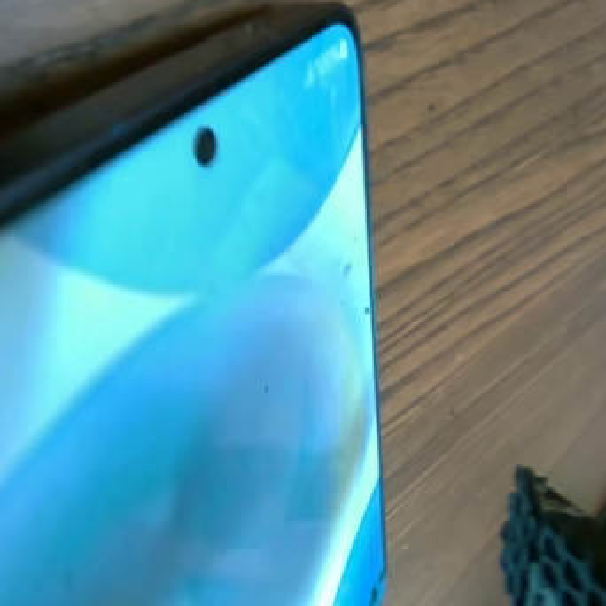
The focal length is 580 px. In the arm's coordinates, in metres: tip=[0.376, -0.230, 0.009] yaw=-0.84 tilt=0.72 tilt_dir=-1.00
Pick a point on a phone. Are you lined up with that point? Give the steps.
Phone: at (75, 378)
Where the gripper would land if lowered straight down: (258, 430)
Offset right in the picture: about -0.031 m
Offset up in the picture: about 0.042 m
Picture right, in the arm's axes = (cos(yaw), sin(yaw)) = (cos(-0.84), sin(-0.84)) = (0.667, -0.745)
Picture up, in the arm's axes = (-sin(yaw), cos(yaw)) = (0.745, 0.667)
Move = offset right * picture right + offset up * picture up = -0.031 * (0.667, -0.745) + 0.042 * (0.745, 0.667) = (0.011, 0.051) m
Goal = tip + move = (0.376, -0.230) + (0.011, 0.051) = (0.387, -0.179) m
Distance to move = sqrt(0.011^2 + 0.051^2) = 0.052 m
Lined up (within 0.02 m)? 0.052 >= 0.02, so no
